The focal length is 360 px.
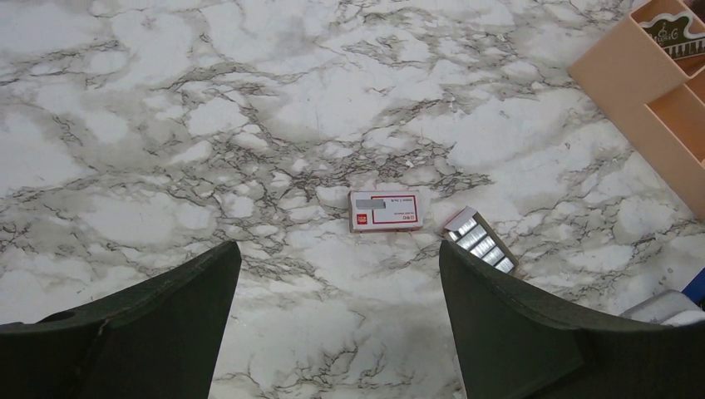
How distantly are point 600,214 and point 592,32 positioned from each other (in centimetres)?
23.5

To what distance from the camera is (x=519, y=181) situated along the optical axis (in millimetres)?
381

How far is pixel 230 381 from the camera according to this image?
0.993 feet

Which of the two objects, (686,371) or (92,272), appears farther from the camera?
(92,272)

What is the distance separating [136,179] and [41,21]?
20.3cm

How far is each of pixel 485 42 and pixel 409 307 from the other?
317 millimetres

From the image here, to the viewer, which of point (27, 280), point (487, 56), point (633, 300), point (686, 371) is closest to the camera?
point (686, 371)

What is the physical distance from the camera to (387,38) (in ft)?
1.34

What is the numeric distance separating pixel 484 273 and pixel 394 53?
0.35 metres

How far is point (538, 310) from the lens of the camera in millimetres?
78

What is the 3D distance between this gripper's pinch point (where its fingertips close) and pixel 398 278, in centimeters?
20.4

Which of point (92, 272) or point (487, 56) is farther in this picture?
point (487, 56)

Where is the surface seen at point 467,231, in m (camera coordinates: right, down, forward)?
(0.110, 0.027, 0.353)

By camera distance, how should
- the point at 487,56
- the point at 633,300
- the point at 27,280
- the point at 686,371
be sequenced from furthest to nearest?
the point at 487,56
the point at 633,300
the point at 27,280
the point at 686,371

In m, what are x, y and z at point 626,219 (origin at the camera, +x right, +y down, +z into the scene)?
(0.292, 0.017, 0.384)

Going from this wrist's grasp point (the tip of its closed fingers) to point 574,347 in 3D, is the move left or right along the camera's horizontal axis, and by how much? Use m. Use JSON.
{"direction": "right", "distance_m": 0.044}

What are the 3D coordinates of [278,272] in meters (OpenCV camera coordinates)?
(-0.070, 0.063, 0.330)

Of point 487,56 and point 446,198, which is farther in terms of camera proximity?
point 487,56

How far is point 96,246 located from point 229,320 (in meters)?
0.14

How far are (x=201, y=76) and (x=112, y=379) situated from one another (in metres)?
0.36

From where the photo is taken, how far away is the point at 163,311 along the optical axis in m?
0.09

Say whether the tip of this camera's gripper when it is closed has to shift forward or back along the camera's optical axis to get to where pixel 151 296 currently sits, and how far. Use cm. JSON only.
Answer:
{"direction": "back", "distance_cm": 6.2}

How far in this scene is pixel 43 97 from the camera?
0.35 meters

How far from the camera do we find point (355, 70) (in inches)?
15.45

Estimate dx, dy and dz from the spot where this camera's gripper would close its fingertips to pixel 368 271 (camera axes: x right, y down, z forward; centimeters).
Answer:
(1.9, 4.5, 19.0)

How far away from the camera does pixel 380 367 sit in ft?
1.05

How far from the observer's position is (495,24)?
1.411 ft
